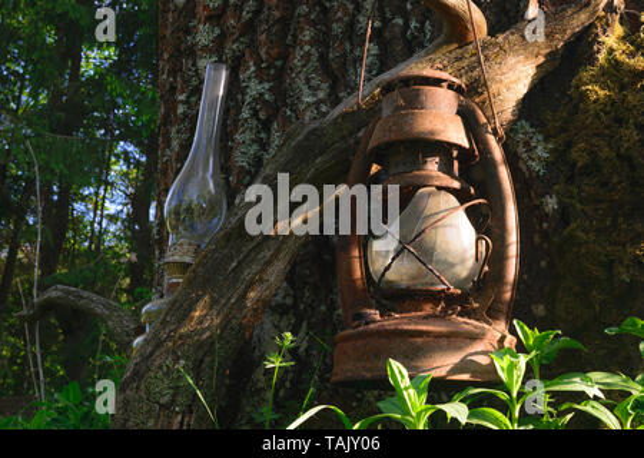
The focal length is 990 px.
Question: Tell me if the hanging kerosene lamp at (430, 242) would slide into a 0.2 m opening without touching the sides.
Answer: yes

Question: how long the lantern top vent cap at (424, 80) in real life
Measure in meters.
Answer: approx. 0.067 m

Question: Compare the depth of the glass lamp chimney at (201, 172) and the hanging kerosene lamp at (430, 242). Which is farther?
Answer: the glass lamp chimney

